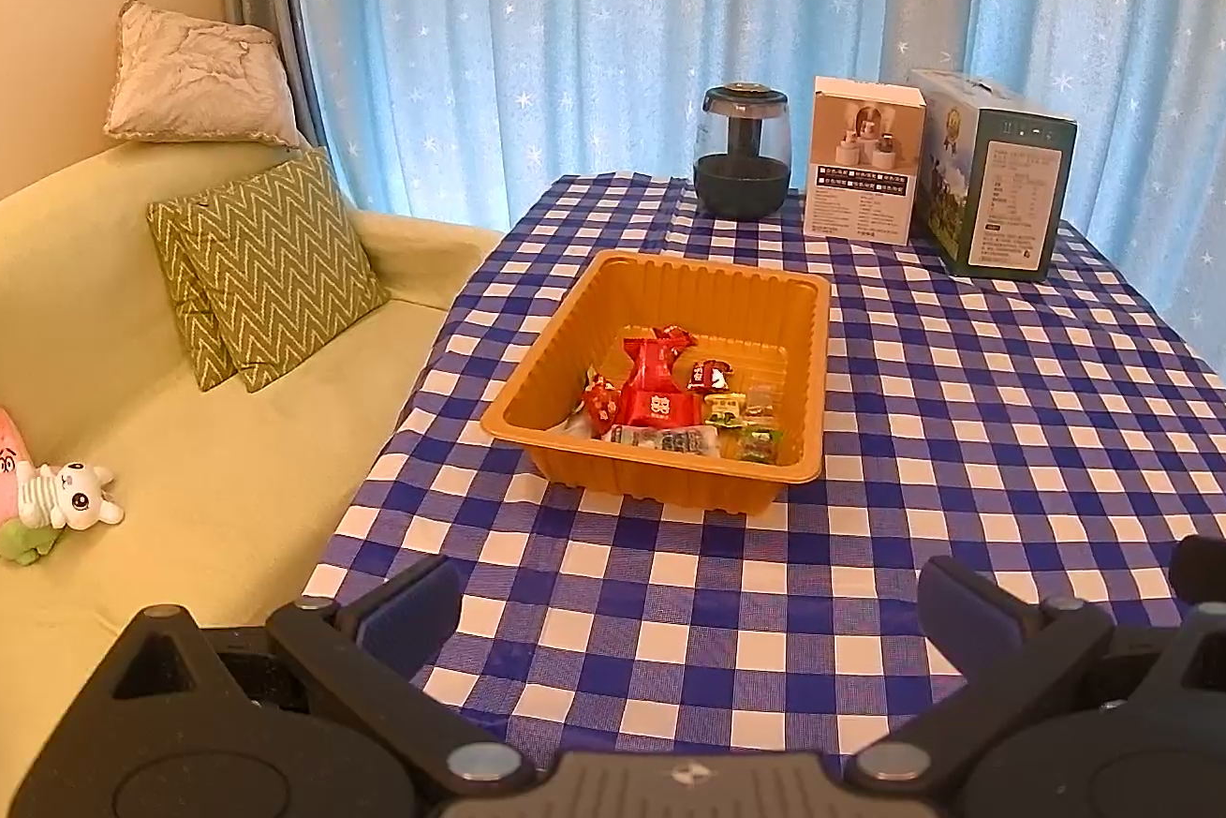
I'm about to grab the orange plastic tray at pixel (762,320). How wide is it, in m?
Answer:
0.213 m.
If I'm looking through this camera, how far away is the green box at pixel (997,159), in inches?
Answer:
26.8 in.
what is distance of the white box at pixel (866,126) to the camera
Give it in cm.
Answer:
75.7 cm.
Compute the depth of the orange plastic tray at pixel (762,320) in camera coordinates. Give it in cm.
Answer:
62.5 cm.
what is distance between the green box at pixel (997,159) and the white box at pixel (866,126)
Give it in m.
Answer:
0.160 m.
